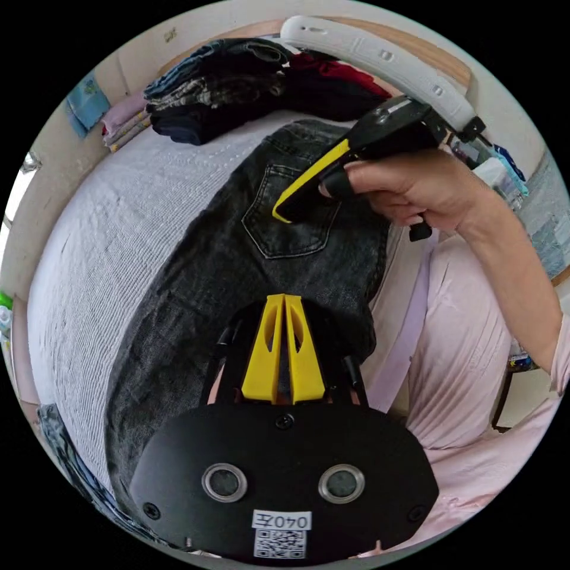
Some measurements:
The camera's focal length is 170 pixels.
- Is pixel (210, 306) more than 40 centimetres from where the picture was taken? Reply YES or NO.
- NO.
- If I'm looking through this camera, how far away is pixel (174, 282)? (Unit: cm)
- ~17.8 centimetres.
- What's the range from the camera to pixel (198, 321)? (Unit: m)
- ~0.164 metres.
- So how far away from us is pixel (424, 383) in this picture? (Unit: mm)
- ~221 millimetres.
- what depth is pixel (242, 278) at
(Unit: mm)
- ~183 millimetres.
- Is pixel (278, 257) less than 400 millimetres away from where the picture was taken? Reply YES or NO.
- YES.
